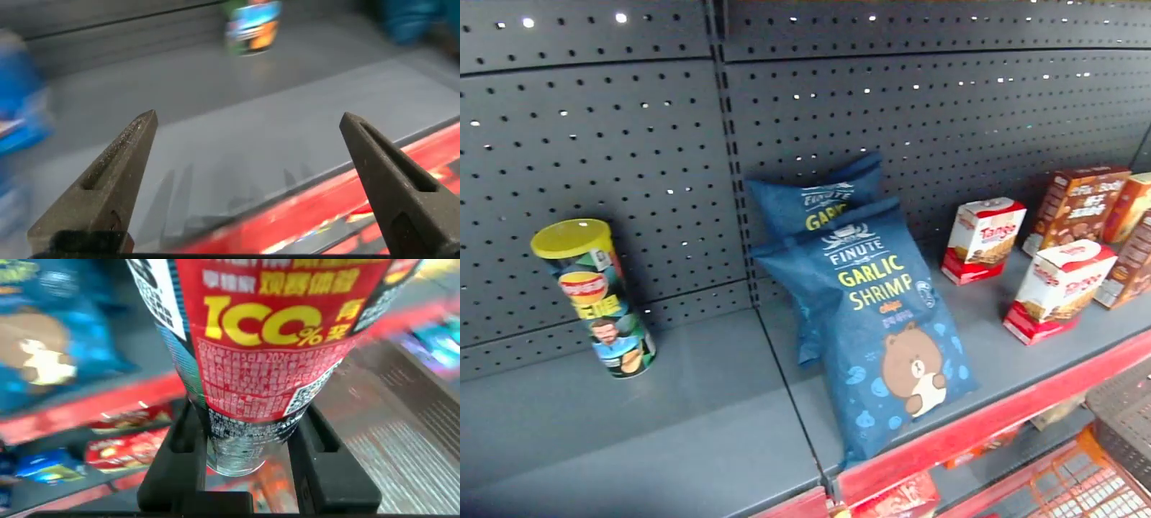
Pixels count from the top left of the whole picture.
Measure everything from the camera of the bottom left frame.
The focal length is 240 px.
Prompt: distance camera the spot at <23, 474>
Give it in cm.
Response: 56.1 cm.

